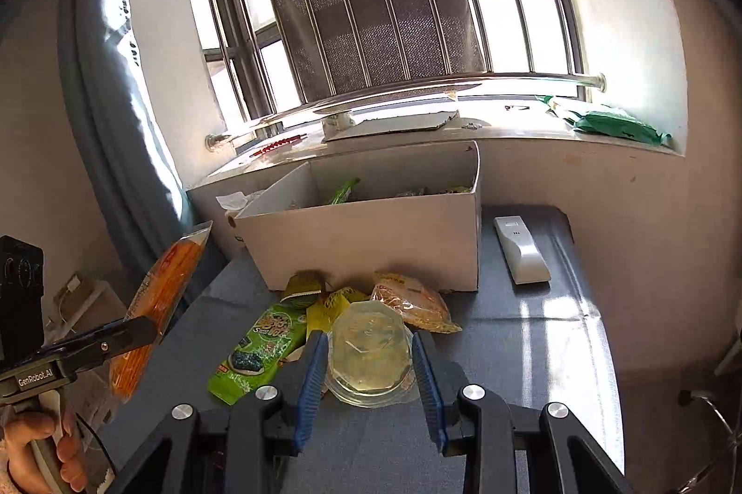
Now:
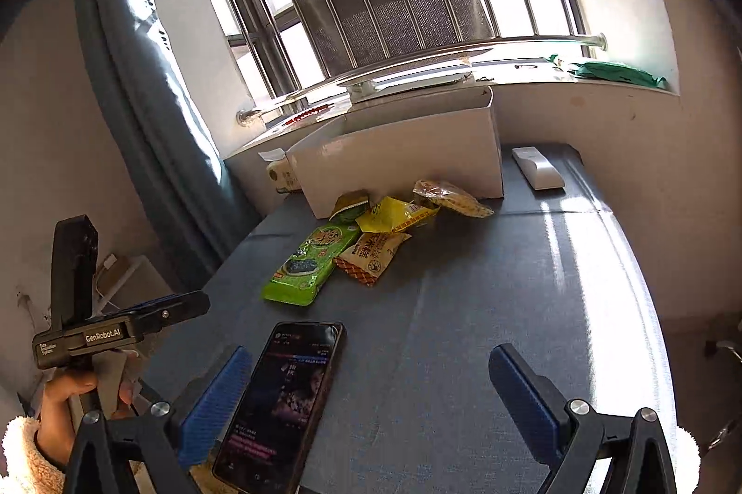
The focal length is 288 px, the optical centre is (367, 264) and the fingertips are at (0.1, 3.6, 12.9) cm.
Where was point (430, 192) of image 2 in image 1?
[390, 304]
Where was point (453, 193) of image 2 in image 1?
[416, 308]
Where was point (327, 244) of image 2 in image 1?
[275, 336]
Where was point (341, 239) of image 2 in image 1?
[290, 332]
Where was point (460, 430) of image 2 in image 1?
out of view
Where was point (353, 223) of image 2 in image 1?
[304, 313]
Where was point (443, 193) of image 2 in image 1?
[405, 307]
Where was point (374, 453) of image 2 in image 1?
out of view
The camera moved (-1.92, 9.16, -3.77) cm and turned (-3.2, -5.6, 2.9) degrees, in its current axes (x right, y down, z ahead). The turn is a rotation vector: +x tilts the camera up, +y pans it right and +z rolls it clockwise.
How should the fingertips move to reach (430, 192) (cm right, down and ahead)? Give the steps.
Match in image 1: (390, 304)
Lens distortion: small
Corrected for the turn = (390, 304) rotated by (3.2, 5.6, -2.9) degrees = (420, 286)
Shift in y = 286 − 192 = 94 px
Pixels from centre = 286 − 264 = 22 px
Depth = (focal length × move down − pixels from centre × move ahead) ÷ shift = (288 × 9.16 − 22 × (-3.77)) ÷ 94 = (2638.08 − (-82.94)) ÷ 94 = 2721.02 ÷ 94 = 28.9 cm
Right of the camera ≈ 6.6 cm
Down from the camera ≈ -7.6 cm
Offset = (right, down, depth) − fingertips = (6.6, -7.6, 28.9) − (0.1, 3.6, 12.9) = (6.5, -11.2, 16.0) cm
Between the fingers? no
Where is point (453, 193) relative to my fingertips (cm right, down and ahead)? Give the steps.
Match in image 1: (416, 308)
Lens distortion: small
Corrected for the turn = (416, 308) rotated by (3.2, 5.6, -2.9) degrees = (447, 289)
Shift in y = 289 − 193 = 96 px
Pixels from centre = 289 − 264 = 25 px
Depth = (focal length × move down − pixels from centre × move ahead) ÷ shift = (288 × 9.16 − 25 × (-3.77)) ÷ 96 = (2638.08 − (-94.25)) ÷ 96 = 2732.33 ÷ 96 = 28.5 cm
Right of the camera ≈ 8.9 cm
Down from the camera ≈ -7.4 cm
Offset = (right, down, depth) − fingertips = (8.9, -7.4, 28.5) − (0.1, 3.6, 12.9) = (8.8, -11.0, 15.6) cm
Between the fingers? no
